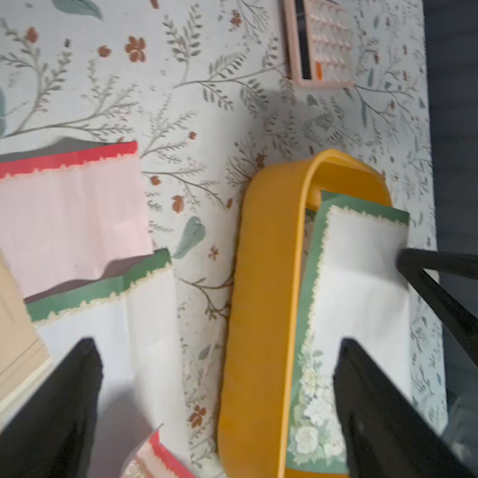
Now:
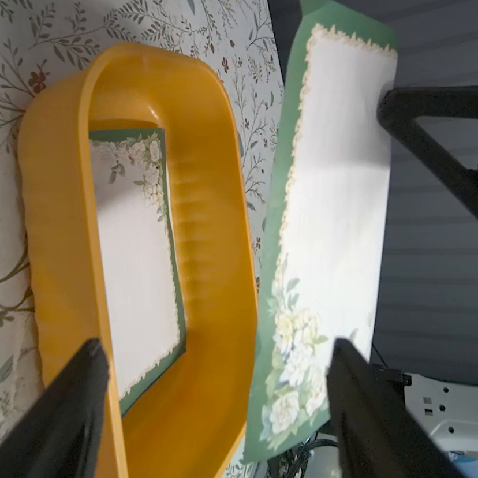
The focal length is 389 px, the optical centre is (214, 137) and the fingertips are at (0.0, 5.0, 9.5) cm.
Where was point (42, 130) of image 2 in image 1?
[264, 194]
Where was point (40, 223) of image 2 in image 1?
[248, 255]
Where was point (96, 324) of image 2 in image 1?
[285, 337]
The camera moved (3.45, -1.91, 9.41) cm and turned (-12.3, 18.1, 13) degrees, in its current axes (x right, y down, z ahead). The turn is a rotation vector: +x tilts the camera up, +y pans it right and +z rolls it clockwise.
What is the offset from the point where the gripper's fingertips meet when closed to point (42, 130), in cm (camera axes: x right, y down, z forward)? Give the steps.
In image 1: (264, 194)
Lens distortion: small
With the camera's turn undone = (264, 194) rotated by (12.3, -18.1, -13) degrees = (143, 112)
Parallax in x = 143 - 42 = 101 px
Pixels from centre = 143 - 214 = -71 px
Depth = (focal length * move right - pixels from centre * move ahead) / parallax = (389 * 3.45 - (-71) * 9.41) / 101 = (1342.05 - (-668.11)) / 101 = 2010.16 / 101 = 19.9 cm
Right of the camera = (x - centre x) * depth / focal length = (42 - 214) * 19.9 / 389 = -8.8 cm
Down from the camera = (y - centre y) * depth / focal length = (130 - 137) * 19.9 / 389 = -0.4 cm
Offset = (right, down, depth) - fingertips = (-8.8, -0.4, 19.9) - (0.0, 5.0, 9.5) = (-8.8, -5.4, 10.4) cm
Between the fingers? no
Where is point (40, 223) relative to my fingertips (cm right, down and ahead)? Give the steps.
In image 1: (248, 255)
Lens distortion: small
With the camera's turn undone = (248, 255) rotated by (12.3, -18.1, -13) degrees = (141, 173)
Parallax in x = 141 - 40 = 101 px
Pixels from centre = 141 - 214 = -73 px
Depth = (focal length * move right - pixels from centre * move ahead) / parallax = (389 * 3.45 - (-73) * 9.41) / 101 = (1342.05 - (-686.93)) / 101 = 2028.98 / 101 = 20.1 cm
Right of the camera ≈ -9.0 cm
Down from the camera ≈ 4.1 cm
Offset = (right, down, depth) - fingertips = (-9.0, 4.1, 20.1) - (0.0, 5.0, 9.5) = (-9.0, -0.9, 10.6) cm
Between the fingers? no
